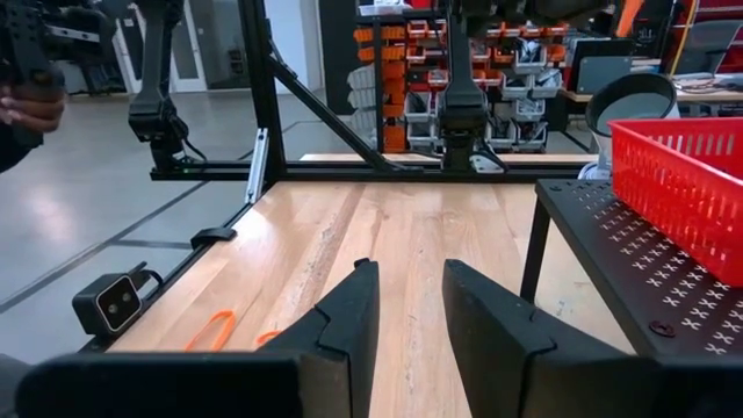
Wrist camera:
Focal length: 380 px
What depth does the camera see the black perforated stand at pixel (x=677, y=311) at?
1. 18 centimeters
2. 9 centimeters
1
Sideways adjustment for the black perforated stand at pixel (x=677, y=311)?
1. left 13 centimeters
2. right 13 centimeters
2
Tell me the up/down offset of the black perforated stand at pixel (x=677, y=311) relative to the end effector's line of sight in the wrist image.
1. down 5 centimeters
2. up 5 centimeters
1
